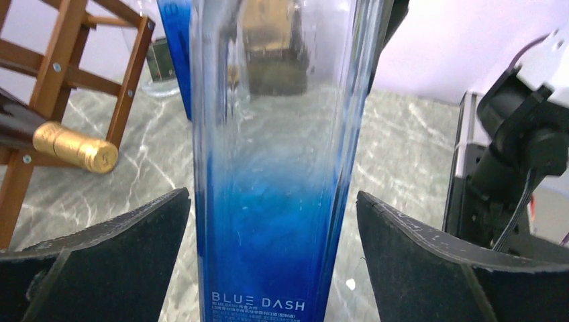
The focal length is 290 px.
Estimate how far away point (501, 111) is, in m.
0.291
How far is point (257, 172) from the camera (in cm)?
9.6
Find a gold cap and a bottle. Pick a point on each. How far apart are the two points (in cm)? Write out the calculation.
Gold cap: at (82, 150), depth: about 24.0 cm
Bottle: at (28, 132), depth: about 25.5 cm
Difference across the image: about 6.0 cm
Depth difference = 25.5 - 24.0 = 1.5 cm
Total distance = sqrt(difference across the image^2 + depth difference^2) = sqrt(6.0^2 + 1.5^2) = 6.2 cm
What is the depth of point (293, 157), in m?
0.095
